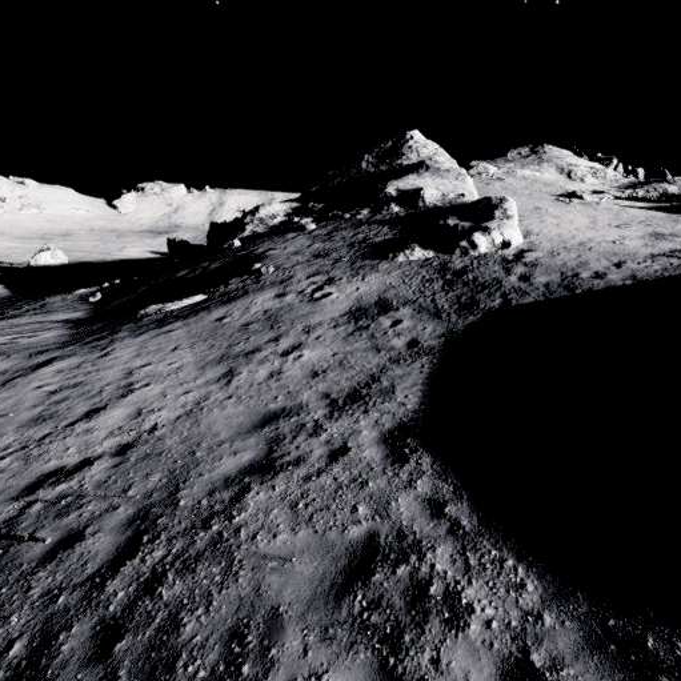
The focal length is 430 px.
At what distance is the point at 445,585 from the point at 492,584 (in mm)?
510

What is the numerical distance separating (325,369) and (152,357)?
539 cm

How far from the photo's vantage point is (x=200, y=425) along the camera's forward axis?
8481 mm

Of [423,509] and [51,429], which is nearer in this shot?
[423,509]

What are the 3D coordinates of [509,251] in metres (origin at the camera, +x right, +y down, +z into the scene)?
(8.38, -4.38, 21.53)

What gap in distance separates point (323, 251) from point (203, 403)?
57.1 ft

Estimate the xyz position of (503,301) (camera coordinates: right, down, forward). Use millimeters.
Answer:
(5698, -1326, 15145)

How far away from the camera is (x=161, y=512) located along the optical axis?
6117 millimetres

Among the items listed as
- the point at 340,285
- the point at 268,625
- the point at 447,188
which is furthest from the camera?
the point at 447,188

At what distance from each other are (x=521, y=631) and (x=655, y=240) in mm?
24831

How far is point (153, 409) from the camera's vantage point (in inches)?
366

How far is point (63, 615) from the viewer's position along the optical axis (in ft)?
15.4

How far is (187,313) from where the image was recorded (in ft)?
56.7

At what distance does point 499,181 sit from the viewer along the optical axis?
44.5 metres

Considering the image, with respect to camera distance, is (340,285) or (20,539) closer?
(20,539)

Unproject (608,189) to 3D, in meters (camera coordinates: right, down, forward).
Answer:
(28.51, -15.93, 46.77)

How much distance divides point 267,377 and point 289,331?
3423 millimetres

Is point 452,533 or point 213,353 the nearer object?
point 452,533

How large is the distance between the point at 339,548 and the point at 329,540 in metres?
0.18

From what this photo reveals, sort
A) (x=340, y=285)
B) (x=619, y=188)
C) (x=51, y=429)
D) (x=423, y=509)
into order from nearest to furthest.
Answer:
(x=423, y=509) → (x=51, y=429) → (x=340, y=285) → (x=619, y=188)

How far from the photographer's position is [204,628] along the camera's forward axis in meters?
4.35

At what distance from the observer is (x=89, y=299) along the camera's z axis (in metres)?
26.4

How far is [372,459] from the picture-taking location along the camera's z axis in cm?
696
